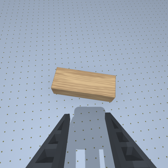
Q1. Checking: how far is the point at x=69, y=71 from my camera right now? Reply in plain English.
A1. From the lens, the point at x=69, y=71 is about 0.178 m away.

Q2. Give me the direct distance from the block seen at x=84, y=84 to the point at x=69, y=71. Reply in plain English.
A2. The Euclidean distance from the block seen at x=84, y=84 to the point at x=69, y=71 measures 0.032 m.

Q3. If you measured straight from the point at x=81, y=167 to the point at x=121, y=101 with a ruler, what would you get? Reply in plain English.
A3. Measured in 3D, the distance from the point at x=81, y=167 to the point at x=121, y=101 is 0.108 m.

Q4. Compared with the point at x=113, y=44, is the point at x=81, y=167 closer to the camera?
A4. Yes.

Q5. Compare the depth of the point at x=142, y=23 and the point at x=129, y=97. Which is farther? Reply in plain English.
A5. Of the point at x=142, y=23 and the point at x=129, y=97, the camera is farther from the point at x=142, y=23.

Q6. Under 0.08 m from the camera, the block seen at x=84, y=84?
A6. No.

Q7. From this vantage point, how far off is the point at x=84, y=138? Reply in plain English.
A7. Along the camera's viewing axis, the point at x=84, y=138 is 0.160 m out.

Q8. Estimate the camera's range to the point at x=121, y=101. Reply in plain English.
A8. From where the picture was taken, the point at x=121, y=101 is about 0.186 m away.

